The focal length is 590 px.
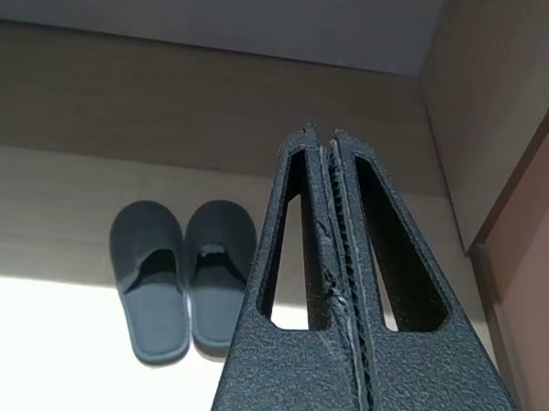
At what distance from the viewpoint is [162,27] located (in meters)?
1.270

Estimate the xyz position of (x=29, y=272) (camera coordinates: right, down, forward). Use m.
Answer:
(-0.353, 0.095, 0.866)

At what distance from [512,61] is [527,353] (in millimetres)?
426

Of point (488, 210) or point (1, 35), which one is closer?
point (488, 210)

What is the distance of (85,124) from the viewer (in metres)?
1.089

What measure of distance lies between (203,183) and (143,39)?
0.446 m

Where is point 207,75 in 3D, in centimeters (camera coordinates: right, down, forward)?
(-14.0, -27.6, 123.7)

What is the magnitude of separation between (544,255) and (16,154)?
2.785 ft

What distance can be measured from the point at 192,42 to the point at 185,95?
17.9 cm

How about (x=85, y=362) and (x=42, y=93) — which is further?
(x=42, y=93)

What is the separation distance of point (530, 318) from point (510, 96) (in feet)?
1.078

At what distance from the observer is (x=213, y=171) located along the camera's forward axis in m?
1.053

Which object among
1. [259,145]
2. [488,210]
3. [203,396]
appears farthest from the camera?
[259,145]

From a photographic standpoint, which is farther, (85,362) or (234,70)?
(234,70)

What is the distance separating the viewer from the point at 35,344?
0.794 meters

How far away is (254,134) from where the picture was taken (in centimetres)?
113.1

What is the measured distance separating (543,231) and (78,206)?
0.696 metres

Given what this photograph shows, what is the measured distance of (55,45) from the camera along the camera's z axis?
1234 millimetres

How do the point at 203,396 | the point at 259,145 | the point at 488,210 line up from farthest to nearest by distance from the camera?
1. the point at 259,145
2. the point at 488,210
3. the point at 203,396

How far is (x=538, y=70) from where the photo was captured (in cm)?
81.0

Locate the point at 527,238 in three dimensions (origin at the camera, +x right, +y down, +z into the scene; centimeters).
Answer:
(35.6, 4.5, 83.1)

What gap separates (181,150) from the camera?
3.528 feet

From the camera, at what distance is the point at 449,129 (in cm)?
110.9
